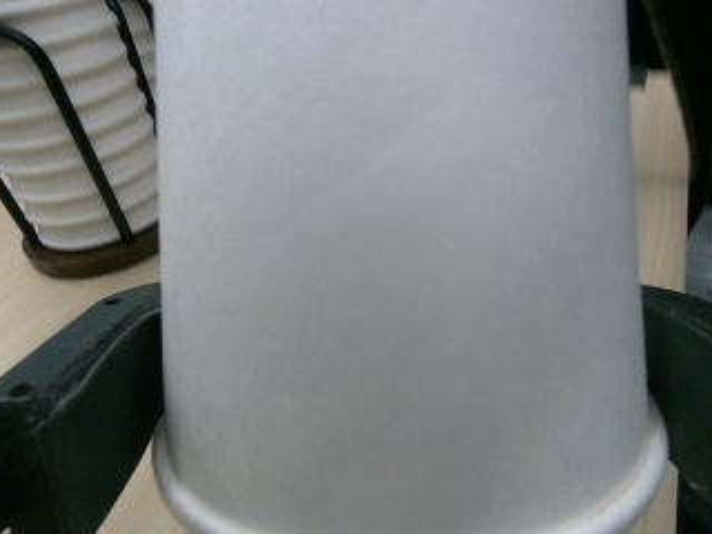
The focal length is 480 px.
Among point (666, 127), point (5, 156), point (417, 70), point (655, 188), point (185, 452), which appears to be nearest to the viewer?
point (417, 70)

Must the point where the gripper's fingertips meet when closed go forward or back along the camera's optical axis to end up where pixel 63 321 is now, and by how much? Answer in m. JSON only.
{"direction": "forward", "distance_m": 0.134}

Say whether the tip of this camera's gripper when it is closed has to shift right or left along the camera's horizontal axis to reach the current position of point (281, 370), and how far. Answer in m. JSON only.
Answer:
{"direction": "left", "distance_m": 0.019}

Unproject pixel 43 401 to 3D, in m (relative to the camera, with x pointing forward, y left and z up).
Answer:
(0.059, 0.039, -0.017)

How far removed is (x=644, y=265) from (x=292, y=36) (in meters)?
0.229

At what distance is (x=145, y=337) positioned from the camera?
0.078 metres

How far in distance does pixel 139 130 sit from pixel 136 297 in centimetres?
21.5

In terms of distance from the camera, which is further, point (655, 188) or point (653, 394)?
point (655, 188)

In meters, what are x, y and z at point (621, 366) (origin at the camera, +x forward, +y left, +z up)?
(0.067, -0.037, -0.014)

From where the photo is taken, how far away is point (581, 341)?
6.1 cm

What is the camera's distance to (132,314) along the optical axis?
79mm

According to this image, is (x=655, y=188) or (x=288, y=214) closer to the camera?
(x=288, y=214)

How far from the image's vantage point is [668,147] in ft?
1.033

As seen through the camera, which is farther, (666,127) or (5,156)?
(666,127)

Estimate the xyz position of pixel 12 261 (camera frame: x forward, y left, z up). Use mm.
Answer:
(303, 217, 4)

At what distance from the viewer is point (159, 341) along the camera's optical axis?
0.267ft

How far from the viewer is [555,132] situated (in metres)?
0.056

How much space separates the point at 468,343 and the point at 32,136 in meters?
0.256

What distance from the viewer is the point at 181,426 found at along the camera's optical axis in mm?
71

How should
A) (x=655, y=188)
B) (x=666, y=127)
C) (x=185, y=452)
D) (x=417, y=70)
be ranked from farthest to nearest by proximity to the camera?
1. (x=666, y=127)
2. (x=655, y=188)
3. (x=185, y=452)
4. (x=417, y=70)

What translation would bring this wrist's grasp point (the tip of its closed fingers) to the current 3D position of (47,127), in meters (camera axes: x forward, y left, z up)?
(0.118, 0.159, 0.075)

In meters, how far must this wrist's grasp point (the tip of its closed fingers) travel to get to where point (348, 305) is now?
0.060

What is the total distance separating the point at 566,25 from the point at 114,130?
9.86 inches

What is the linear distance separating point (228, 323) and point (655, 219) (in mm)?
264

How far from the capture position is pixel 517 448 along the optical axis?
0.059 metres

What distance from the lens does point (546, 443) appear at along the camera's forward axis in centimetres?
6.1

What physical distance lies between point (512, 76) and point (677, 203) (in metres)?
0.266
